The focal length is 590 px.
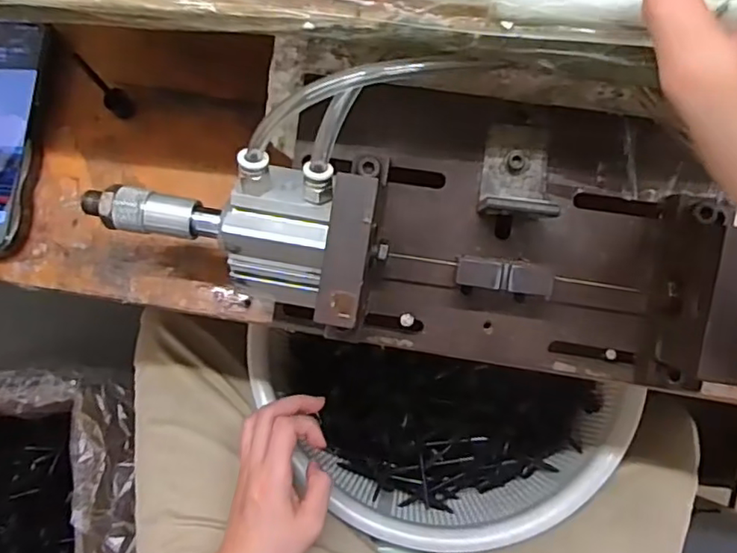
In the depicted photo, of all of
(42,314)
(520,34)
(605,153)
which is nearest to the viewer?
(520,34)

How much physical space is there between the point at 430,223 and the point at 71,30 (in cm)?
28.3

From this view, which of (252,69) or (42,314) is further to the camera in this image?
(42,314)

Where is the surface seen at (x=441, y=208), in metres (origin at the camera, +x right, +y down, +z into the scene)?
(0.042, -0.038, 0.334)

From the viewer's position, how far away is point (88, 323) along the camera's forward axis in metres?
1.287

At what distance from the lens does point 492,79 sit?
1.120 feet

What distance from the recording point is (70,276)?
376 mm

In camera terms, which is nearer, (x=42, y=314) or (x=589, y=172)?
(x=589, y=172)

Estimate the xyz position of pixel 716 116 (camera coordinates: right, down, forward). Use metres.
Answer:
(0.108, -0.050, 0.181)

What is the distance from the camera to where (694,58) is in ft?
0.601

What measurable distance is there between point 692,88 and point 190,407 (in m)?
0.456

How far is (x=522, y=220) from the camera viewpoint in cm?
33.1

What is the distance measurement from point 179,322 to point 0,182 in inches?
7.84

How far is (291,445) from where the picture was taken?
0.436 meters

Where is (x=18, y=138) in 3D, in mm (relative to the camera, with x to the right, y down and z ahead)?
(-228, -90, 387)

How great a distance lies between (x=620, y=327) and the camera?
0.332 m

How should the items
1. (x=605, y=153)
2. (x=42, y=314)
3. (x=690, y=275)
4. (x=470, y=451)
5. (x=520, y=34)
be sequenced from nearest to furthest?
(x=520, y=34) < (x=690, y=275) < (x=605, y=153) < (x=470, y=451) < (x=42, y=314)

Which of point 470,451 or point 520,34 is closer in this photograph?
point 520,34

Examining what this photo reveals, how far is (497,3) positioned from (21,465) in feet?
2.698

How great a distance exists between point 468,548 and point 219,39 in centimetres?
43.7

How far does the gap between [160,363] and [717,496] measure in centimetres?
81.7

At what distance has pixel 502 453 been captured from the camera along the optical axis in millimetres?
536

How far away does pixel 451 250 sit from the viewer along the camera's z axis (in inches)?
13.19
